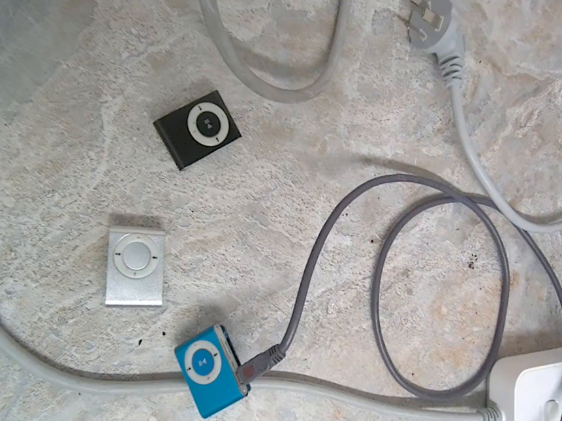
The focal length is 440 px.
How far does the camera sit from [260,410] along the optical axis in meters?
0.265

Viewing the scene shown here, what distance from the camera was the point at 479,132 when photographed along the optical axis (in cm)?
32.0

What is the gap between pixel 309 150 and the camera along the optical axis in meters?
0.279

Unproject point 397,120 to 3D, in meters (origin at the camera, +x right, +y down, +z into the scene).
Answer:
(0.081, -0.057, 0.299)

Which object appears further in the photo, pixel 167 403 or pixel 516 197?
pixel 516 197

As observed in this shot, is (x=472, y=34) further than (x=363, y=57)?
Yes

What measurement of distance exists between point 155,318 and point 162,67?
0.428ft

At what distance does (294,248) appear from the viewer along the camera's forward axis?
274 millimetres

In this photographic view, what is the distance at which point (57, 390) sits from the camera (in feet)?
0.770

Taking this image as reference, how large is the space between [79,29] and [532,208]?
331 mm

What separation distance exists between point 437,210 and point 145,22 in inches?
8.52

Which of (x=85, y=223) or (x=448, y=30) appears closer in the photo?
(x=85, y=223)

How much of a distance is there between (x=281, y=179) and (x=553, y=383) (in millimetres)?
248

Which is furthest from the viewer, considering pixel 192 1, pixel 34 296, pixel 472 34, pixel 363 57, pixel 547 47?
pixel 547 47

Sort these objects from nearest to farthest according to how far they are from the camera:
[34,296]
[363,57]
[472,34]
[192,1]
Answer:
[34,296] → [192,1] → [363,57] → [472,34]

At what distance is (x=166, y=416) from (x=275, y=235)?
11.4cm

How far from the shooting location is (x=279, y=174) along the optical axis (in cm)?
27.3

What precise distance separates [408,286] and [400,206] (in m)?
0.053

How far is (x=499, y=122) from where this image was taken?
1.070 ft

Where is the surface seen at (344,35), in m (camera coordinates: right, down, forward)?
(0.042, -0.104, 0.283)

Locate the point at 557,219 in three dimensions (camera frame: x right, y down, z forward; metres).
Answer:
(0.232, 0.007, 0.342)

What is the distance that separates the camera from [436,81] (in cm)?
30.9

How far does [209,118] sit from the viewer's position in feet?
0.831
